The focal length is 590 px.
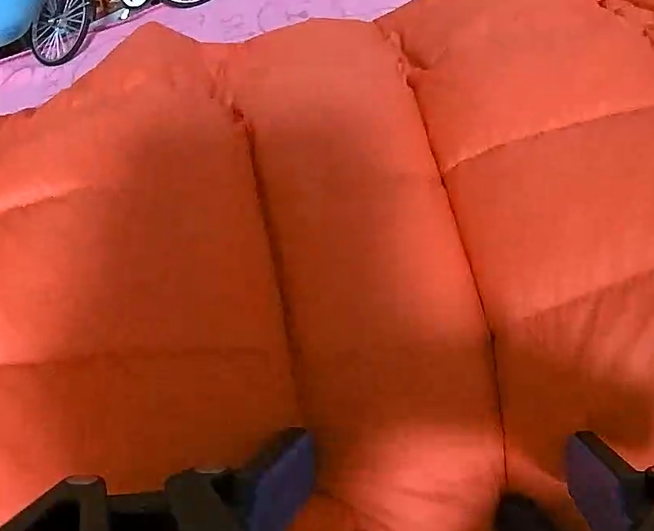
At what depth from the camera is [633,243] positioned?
0.496ft

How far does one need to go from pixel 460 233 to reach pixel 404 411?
0.06m

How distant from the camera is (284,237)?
7.20 inches

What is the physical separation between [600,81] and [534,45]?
0.101ft

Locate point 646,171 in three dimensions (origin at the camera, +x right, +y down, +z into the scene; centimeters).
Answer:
(9.7, -3.1, 16.1)

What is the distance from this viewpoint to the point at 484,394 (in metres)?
0.15

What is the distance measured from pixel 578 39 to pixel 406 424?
157mm

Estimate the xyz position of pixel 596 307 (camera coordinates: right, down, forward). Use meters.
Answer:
(0.072, 0.011, 0.147)

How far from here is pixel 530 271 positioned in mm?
158

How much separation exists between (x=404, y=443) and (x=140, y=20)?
380 mm

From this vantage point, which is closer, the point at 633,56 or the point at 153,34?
the point at 633,56

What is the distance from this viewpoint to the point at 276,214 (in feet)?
0.61

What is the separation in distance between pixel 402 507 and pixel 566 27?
186 millimetres

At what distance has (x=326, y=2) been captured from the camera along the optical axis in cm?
38.7

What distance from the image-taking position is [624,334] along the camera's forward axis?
5.57 inches

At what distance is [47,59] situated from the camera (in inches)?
15.13

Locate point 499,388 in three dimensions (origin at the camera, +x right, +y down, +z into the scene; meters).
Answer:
(0.047, 0.034, 0.156)

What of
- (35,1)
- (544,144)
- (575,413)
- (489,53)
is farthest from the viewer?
(35,1)

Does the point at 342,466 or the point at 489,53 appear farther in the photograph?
the point at 489,53

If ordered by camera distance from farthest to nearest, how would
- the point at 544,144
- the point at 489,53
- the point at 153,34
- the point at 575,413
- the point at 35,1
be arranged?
the point at 35,1, the point at 153,34, the point at 489,53, the point at 544,144, the point at 575,413

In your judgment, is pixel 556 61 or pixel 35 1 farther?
pixel 35 1

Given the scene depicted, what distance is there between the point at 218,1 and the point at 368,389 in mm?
352

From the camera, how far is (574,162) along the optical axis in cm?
16.9
